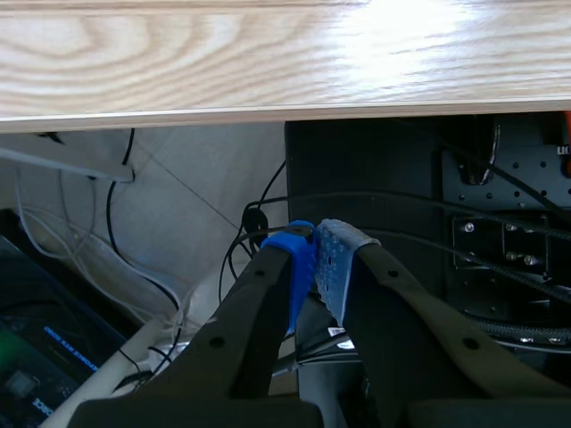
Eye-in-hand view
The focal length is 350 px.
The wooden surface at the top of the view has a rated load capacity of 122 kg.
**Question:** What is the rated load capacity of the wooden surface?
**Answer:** The rated load capacity of the wooden surface is 122 kg.

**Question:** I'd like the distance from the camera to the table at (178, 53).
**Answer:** 125 mm

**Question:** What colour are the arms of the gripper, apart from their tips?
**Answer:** The arms of the gripper are black.

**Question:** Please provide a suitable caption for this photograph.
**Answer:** A robotic gripper reaches past the edge of a wooden surface towards a floor area crowded with cables and dark equipment.

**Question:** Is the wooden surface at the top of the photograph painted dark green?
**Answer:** No, the surface at the top is not dark green; it is a pale wood colour with visible grain.

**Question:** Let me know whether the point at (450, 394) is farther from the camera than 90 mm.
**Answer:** No

